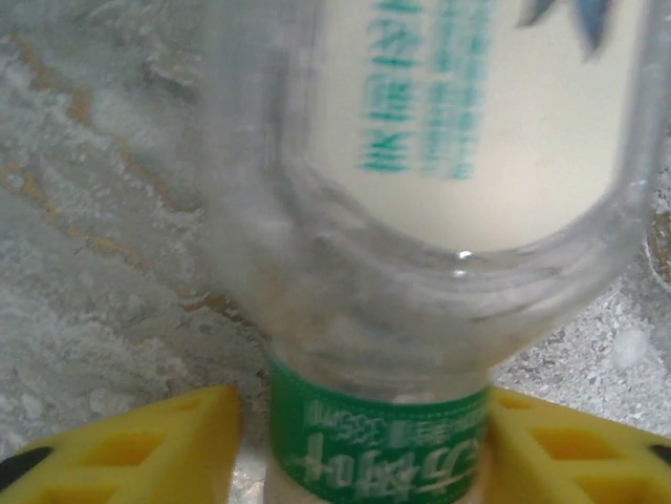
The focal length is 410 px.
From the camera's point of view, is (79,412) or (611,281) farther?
(611,281)

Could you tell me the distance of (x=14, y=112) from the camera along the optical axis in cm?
8.0

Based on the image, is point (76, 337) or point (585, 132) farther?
point (76, 337)

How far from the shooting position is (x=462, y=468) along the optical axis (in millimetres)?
63

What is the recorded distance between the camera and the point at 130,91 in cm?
8.4

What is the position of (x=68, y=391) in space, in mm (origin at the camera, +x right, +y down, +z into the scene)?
(-58, 30, 87)

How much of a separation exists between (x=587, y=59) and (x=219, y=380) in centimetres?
8.9

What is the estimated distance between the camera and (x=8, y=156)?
8.1 centimetres

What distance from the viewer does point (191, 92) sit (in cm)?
8.7

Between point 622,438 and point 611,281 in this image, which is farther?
point 611,281

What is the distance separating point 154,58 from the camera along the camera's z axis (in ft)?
0.278

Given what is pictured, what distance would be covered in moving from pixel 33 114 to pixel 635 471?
0.120 metres

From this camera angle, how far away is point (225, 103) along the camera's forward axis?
87 millimetres

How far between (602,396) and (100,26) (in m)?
0.156

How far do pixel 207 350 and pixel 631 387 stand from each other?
121mm

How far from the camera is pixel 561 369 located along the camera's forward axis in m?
0.114

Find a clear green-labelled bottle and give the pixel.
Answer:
(419,263)

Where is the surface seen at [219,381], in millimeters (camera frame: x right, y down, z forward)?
(-28, 30, 94)
